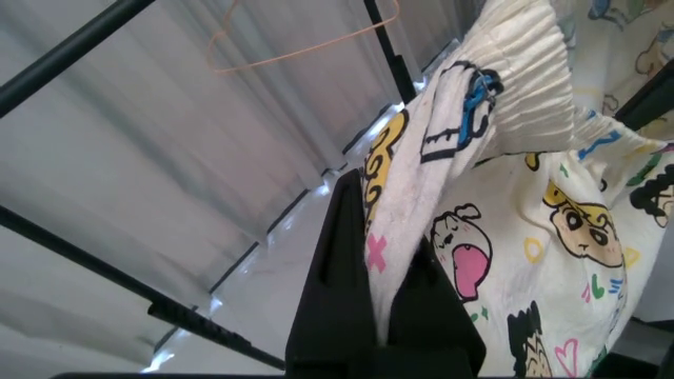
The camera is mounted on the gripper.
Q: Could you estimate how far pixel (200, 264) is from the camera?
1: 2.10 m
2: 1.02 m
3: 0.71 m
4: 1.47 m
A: 4
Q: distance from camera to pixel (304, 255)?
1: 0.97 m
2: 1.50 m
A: 2
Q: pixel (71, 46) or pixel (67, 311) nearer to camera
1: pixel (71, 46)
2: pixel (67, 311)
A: 1
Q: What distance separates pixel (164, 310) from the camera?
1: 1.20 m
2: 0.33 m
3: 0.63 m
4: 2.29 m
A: 3
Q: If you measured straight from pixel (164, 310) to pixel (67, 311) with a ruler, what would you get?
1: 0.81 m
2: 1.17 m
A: 1
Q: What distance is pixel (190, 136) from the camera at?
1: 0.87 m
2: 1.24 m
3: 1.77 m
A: 2
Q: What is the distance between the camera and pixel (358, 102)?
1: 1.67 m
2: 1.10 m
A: 1
